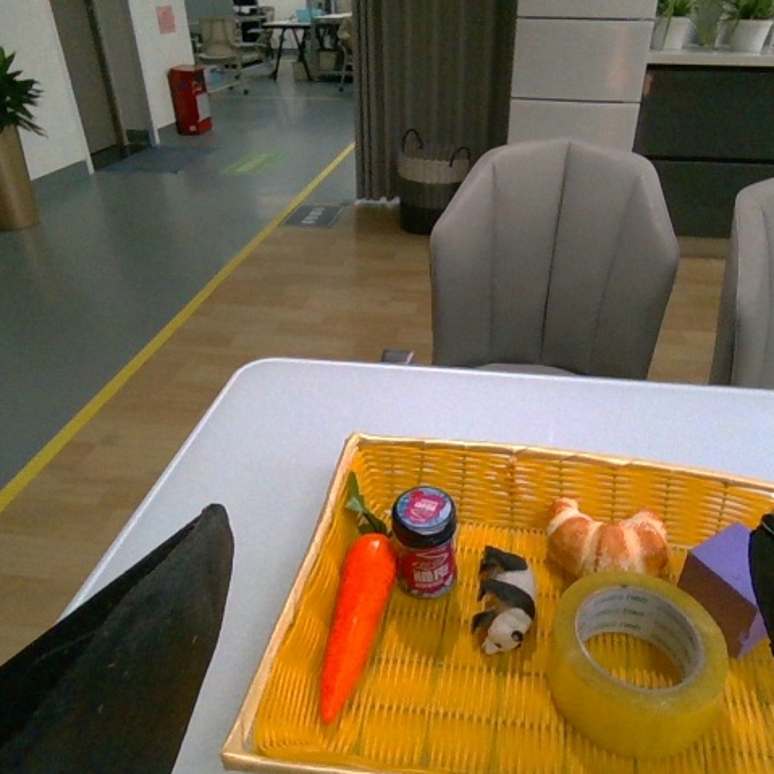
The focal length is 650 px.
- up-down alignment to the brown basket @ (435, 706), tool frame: 31.9 centimetres down
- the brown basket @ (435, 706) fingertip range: 36.9 centimetres
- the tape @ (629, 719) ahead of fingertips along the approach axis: 15.4 centimetres
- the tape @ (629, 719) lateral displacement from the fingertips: 11.1 centimetres right
